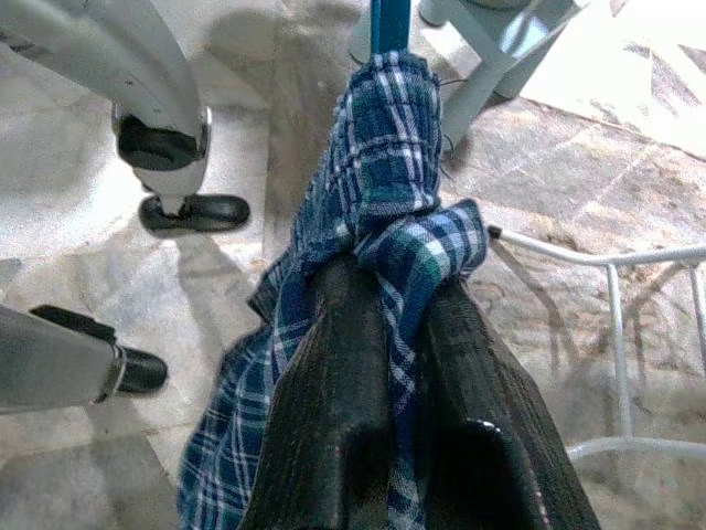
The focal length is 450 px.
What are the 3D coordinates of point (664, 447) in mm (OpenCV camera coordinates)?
(516, 309, 737)

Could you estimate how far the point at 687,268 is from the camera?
106.5cm

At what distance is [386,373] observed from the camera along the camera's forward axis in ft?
0.202

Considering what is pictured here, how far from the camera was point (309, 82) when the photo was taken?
96.1cm

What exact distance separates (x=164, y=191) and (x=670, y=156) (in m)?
1.231

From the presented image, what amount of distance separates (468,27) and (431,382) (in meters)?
0.824

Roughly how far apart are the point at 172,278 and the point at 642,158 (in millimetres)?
1144

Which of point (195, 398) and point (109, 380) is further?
point (195, 398)

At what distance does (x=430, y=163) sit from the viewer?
0.314ft

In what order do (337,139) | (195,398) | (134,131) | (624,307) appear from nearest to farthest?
(337,139)
(134,131)
(195,398)
(624,307)

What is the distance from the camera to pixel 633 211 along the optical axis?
1.086m

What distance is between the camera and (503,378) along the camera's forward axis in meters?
0.061

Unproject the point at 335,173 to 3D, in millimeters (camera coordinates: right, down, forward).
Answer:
(-3, -20, 103)

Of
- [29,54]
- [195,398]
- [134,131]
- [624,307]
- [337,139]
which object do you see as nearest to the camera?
[337,139]

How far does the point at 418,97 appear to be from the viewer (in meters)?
0.102

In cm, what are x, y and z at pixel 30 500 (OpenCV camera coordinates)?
(-46.7, 35.2, 66.2)

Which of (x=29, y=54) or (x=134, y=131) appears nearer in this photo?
(x=29, y=54)

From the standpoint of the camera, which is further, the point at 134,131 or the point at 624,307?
the point at 624,307

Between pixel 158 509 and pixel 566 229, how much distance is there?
966 millimetres

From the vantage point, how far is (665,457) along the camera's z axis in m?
0.943

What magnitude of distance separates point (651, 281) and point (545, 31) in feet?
2.066

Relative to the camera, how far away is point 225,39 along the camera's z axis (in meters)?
0.939

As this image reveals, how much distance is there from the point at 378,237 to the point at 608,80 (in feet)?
4.451
